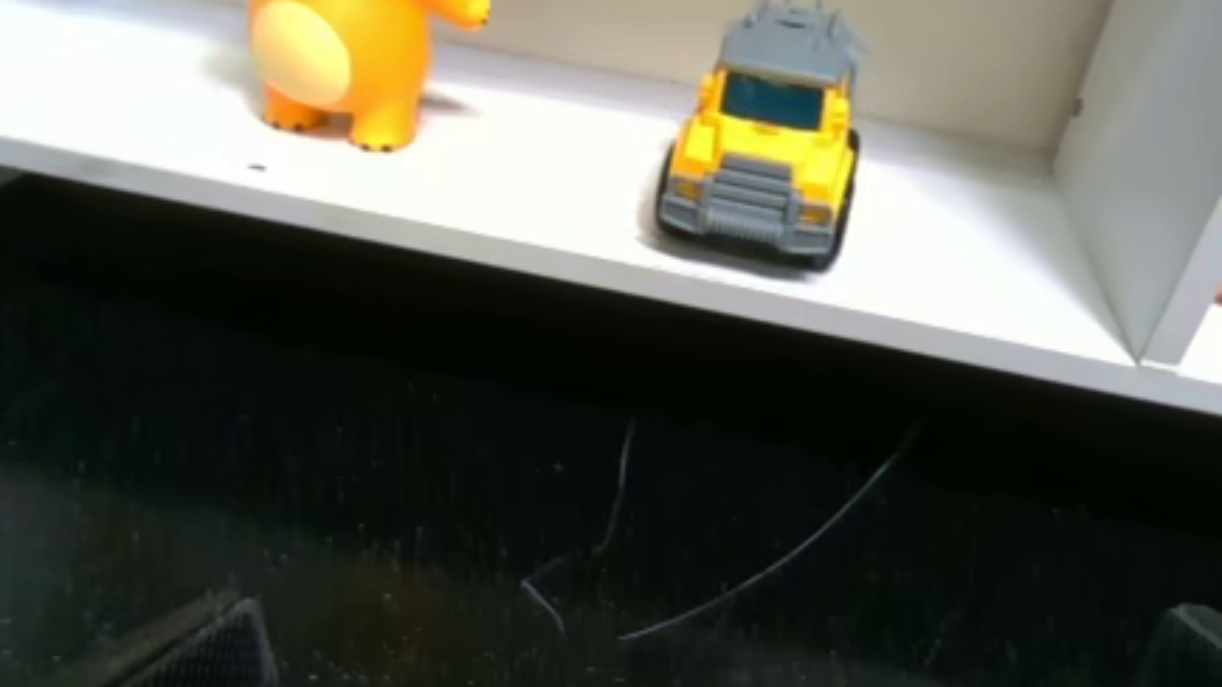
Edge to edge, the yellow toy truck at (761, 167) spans 0.05 meters.
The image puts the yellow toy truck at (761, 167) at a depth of 0.28 meters.
